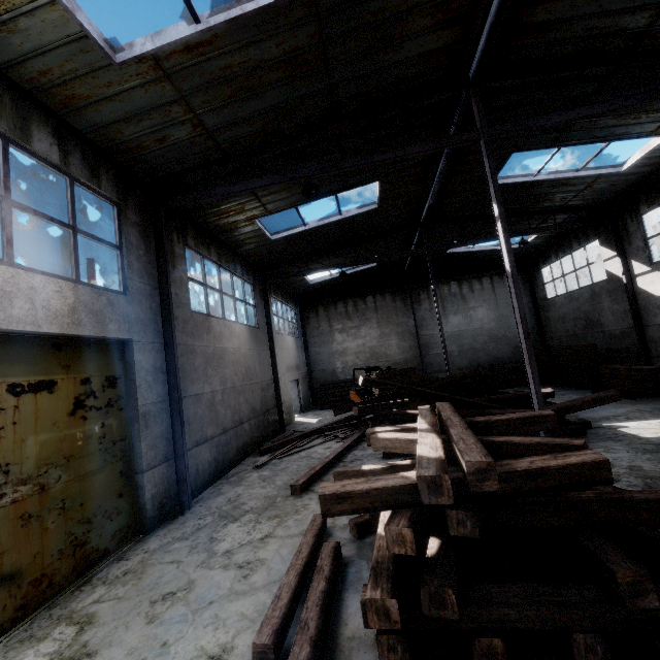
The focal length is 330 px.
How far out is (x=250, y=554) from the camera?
5.25 metres

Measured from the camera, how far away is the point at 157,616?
4.13 m

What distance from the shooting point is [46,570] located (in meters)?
4.76

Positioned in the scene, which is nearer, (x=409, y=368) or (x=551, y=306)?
(x=409, y=368)

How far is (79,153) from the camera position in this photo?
627 cm

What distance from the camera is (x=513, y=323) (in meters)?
22.1

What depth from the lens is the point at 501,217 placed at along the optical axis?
701cm

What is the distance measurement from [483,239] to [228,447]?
13.5m

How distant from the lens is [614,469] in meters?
6.39

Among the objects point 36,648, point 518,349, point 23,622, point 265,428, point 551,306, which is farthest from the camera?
point 518,349

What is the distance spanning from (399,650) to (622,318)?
57.8 ft

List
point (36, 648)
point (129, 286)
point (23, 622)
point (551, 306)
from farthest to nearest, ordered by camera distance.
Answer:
point (551, 306) → point (129, 286) → point (23, 622) → point (36, 648)

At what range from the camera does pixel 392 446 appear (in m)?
4.78

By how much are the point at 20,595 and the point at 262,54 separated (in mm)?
8965

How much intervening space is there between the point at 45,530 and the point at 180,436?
295 centimetres

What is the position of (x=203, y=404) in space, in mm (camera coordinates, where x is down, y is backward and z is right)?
(2087, -9211, -3526)

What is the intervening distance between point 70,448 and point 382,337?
64.1 feet

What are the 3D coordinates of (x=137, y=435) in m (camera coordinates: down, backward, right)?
(2.14, -6.70, -3.90)

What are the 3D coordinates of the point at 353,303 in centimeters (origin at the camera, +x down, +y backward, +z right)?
(-189, -2369, 167)

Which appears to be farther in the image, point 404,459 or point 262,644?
point 404,459

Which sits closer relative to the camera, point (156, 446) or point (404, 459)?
point (156, 446)

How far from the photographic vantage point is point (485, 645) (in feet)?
8.69

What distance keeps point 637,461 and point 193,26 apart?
1119 cm
